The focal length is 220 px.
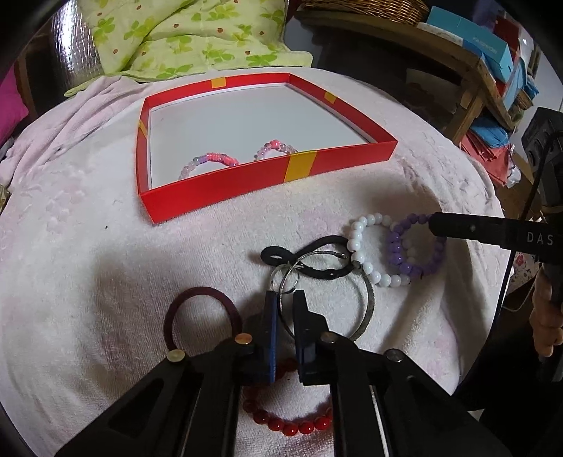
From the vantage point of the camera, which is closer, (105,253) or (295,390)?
(295,390)

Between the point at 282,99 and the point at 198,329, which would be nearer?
the point at 198,329

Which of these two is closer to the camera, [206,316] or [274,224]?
[206,316]

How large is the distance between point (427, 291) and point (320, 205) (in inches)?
4.32

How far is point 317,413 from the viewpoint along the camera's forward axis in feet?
0.310

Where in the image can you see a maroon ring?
(183, 306)

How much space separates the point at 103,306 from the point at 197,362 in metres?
0.102

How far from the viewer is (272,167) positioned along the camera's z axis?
0.156 metres

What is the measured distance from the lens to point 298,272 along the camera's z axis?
0.455 ft

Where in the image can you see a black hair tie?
(282, 257)

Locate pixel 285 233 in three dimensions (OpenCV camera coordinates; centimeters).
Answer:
(0.3, -0.5, 15.4)

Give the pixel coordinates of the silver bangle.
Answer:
(368,309)

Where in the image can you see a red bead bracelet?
[292, 427]

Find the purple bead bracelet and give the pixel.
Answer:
(398, 250)

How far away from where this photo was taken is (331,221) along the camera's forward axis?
164 mm

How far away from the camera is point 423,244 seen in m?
0.161

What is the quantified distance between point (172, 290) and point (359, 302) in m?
0.122

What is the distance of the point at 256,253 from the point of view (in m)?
0.144

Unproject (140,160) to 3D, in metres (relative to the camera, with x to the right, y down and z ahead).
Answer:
(-0.120, -0.069, 0.146)

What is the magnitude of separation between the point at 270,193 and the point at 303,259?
0.063 meters

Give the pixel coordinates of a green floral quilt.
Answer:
[183,39]

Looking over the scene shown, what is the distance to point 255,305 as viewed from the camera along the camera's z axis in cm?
12.5

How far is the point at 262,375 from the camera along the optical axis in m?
0.064
